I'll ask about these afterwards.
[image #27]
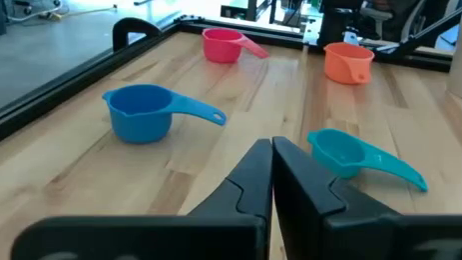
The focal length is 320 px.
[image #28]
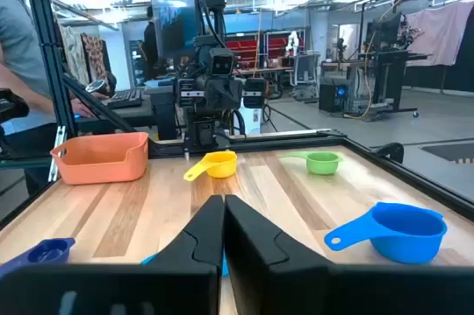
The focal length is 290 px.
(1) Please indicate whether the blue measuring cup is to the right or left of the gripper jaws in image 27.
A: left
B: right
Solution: A: left
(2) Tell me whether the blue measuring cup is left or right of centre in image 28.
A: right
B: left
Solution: A: right
